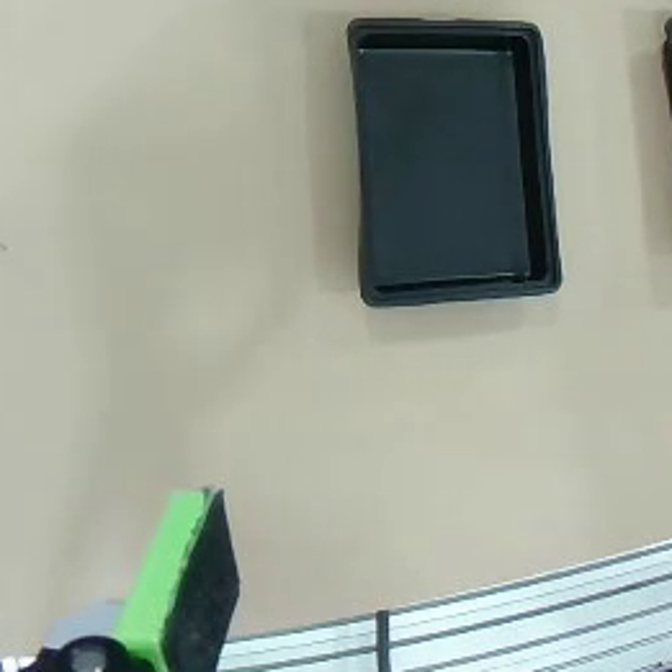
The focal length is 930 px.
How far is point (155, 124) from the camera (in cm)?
58.4
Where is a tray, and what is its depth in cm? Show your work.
Position in the image: (451, 91)
Opposite edges: (448, 20), (460, 301)
Span in the image = √((460 - 448)² + (301 - 20)²) = 281 px
Actual span ≈ 19.1 cm
Depth = focal length · actual span / span in the image = 930 · 19.1 / 281 = 63.2 cm
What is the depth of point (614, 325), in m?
0.675
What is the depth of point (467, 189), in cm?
64.5
